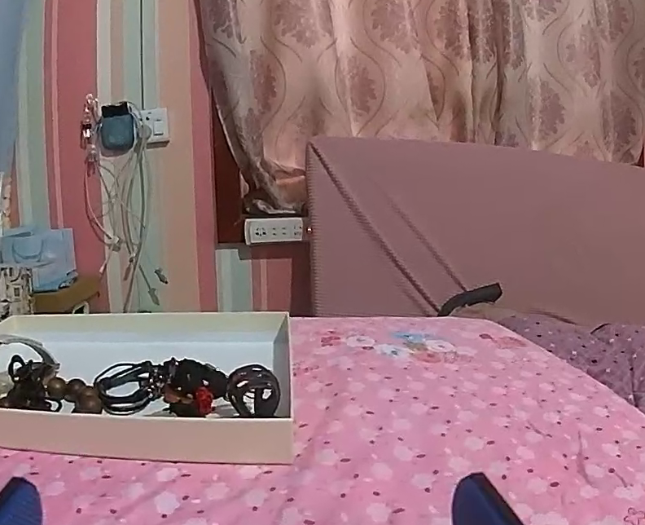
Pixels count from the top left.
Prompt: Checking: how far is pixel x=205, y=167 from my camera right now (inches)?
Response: 46.8

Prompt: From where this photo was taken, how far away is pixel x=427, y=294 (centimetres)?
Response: 117.8

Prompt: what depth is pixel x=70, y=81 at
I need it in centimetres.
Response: 110.3

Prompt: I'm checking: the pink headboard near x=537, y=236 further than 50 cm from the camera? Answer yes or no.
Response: yes

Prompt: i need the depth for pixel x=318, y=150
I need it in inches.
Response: 45.1

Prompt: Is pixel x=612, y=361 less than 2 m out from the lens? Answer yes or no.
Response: yes

